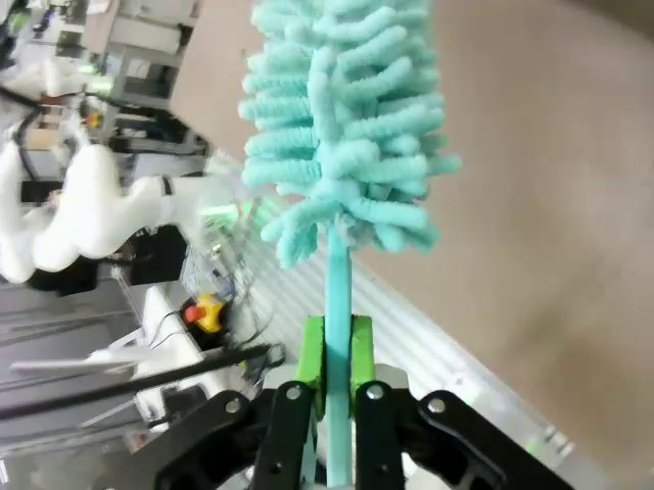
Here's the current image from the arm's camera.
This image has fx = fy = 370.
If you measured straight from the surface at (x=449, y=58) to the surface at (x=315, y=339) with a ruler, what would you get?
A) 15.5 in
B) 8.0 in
A
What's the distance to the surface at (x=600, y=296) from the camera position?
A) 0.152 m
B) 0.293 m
B
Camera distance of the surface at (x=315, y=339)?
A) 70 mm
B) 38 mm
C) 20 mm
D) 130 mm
D
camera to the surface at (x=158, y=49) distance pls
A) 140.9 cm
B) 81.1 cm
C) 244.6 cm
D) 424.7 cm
C
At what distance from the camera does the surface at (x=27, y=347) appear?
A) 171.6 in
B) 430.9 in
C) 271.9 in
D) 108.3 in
D
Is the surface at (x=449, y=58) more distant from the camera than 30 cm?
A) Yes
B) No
A
